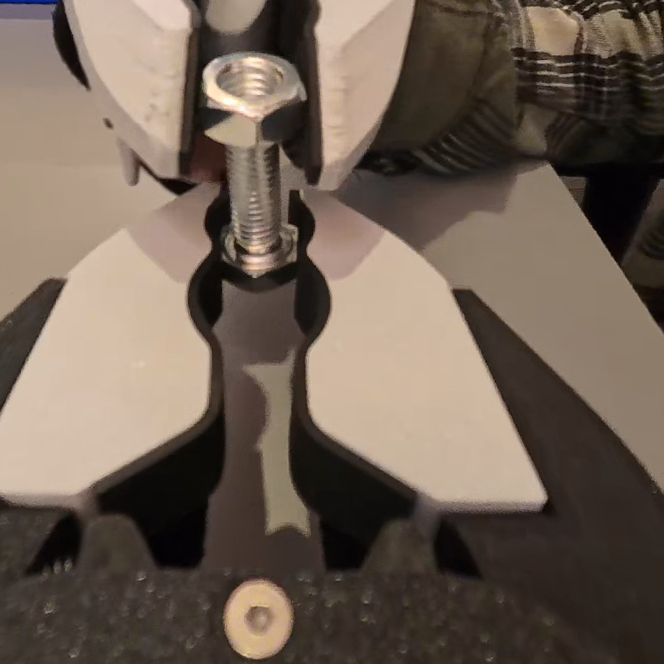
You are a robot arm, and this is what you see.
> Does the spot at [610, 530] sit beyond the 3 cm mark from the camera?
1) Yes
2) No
1
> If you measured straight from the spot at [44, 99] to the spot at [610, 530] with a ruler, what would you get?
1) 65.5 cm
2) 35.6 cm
2
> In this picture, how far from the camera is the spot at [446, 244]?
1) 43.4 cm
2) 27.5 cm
2
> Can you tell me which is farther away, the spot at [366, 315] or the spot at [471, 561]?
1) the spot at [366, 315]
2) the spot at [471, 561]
1
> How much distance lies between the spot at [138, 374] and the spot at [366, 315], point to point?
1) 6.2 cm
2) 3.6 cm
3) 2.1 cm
2
